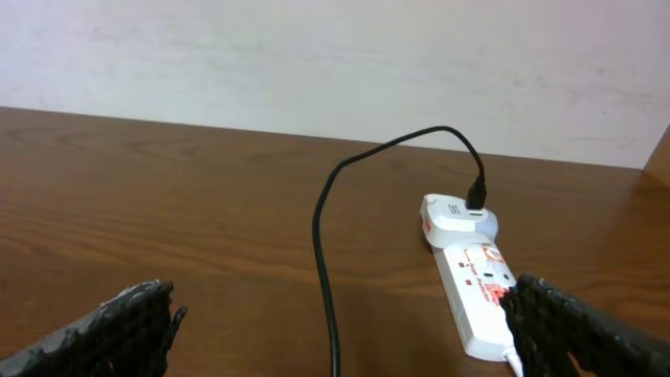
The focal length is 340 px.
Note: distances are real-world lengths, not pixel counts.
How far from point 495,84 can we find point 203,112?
1.672ft

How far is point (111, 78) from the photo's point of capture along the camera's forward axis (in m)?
0.583

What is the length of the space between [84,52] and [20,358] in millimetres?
669

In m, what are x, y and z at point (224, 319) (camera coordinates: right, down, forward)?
(-0.090, 0.111, 0.282)

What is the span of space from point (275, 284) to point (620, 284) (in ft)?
1.197

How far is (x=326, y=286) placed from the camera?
0.321 metres

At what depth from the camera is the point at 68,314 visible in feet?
0.899

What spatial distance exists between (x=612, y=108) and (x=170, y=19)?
74.8 cm

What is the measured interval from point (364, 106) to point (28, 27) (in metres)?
0.565

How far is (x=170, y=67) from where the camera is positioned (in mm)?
571

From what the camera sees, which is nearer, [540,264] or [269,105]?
[540,264]

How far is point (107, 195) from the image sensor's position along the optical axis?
41.9cm

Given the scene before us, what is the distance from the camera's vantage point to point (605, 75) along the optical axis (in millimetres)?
549

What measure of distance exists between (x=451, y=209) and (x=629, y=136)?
0.491 metres

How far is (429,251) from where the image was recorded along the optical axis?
14.76 inches

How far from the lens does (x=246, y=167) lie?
0.507m

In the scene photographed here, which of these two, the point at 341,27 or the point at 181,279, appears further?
the point at 341,27

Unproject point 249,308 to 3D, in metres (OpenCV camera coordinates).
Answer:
(-0.071, 0.105, 0.294)

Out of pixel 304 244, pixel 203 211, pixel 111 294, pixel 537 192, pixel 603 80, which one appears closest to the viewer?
pixel 111 294

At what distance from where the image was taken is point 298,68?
571 mm

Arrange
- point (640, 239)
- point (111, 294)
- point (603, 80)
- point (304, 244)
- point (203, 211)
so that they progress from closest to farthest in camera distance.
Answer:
point (111, 294) → point (304, 244) → point (203, 211) → point (640, 239) → point (603, 80)

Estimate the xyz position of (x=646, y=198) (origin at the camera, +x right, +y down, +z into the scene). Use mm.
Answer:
(494, 18, 528)

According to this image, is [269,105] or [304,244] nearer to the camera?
[304,244]
